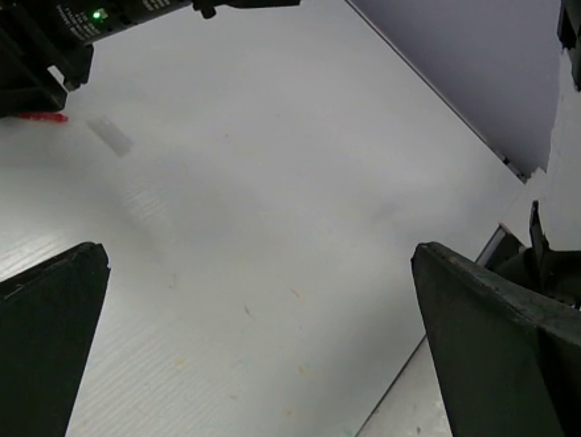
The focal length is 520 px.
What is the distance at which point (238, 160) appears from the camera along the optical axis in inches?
20.74

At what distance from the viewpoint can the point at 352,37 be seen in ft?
2.475

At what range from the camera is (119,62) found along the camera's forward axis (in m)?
0.516

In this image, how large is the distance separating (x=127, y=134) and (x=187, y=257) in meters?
0.132

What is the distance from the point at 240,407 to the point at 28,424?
31.4 cm

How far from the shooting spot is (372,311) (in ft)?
1.682

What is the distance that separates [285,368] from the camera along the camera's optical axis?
437 millimetres

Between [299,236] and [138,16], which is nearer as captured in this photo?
[138,16]

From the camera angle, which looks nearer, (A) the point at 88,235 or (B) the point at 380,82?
(A) the point at 88,235

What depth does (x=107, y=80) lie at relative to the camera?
0.496 metres

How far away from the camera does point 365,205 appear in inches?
23.02

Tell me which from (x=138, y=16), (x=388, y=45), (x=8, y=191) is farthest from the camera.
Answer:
(x=388, y=45)

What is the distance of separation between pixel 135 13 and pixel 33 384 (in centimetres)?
30.0

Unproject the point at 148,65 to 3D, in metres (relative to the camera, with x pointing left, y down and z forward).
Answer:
(0.149, -0.160, 0.533)

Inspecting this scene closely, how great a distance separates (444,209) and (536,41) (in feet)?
0.985

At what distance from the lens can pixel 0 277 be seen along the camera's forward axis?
0.363m

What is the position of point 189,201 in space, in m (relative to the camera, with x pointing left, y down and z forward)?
(0.092, -0.015, 0.473)

